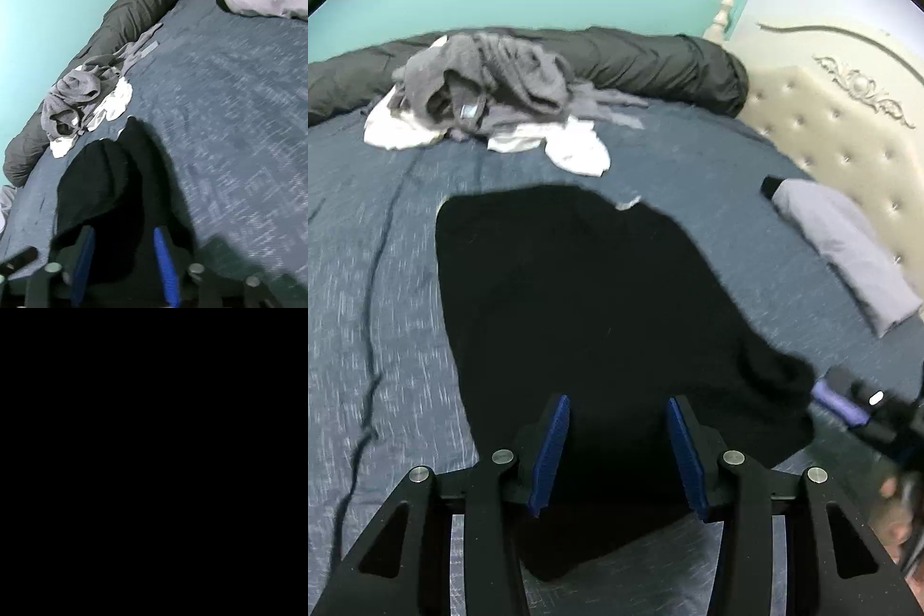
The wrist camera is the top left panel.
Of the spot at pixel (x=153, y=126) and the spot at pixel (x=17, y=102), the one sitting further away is the spot at pixel (x=17, y=102).
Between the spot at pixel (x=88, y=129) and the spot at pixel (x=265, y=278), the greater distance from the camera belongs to the spot at pixel (x=88, y=129).
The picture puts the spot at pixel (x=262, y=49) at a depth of 7.9 inches.
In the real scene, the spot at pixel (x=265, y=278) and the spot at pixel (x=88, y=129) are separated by 22.8 inches, point to point.
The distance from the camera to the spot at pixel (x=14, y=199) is 46.4 inches.
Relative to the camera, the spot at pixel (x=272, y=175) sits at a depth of 4.9 inches.
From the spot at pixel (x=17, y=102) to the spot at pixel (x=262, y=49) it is 56.4 inches.
